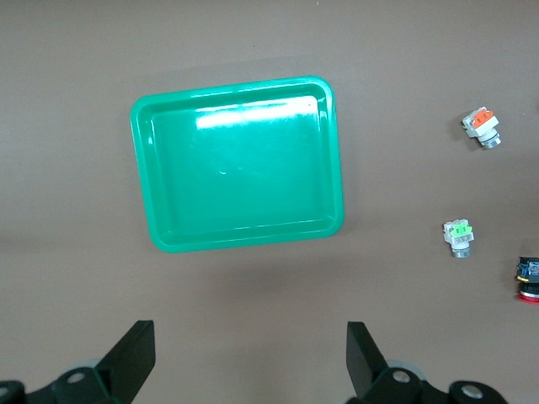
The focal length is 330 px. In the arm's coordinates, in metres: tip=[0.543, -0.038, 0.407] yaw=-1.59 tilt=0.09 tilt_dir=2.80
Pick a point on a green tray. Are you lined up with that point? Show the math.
Green tray: at (238, 159)
Where the gripper would land: (273, 199)
Error right in the picture ≈ -0.058 m
Error up in the picture ≈ 0.070 m
Picture right, in the arm's axes = (cos(yaw), sin(yaw)) = (cos(-1.59), sin(-1.59)) = (-0.019, -1.000)
Picture up, in the arm's axes = (-sin(yaw), cos(yaw)) = (1.000, -0.019)
Move = error right · picture right + error up · picture up = -0.058 · (-0.019, -1.000) + 0.070 · (1.000, -0.019) = (0.071, 0.057) m
New position = tip + move = (0.543, -0.038) + (0.071, 0.057) = (0.614, 0.019) m
Length of the move = √(0.071² + 0.057²) = 0.091 m
Lined up (within 0.02 m)? 0.091 ≥ 0.02, so no
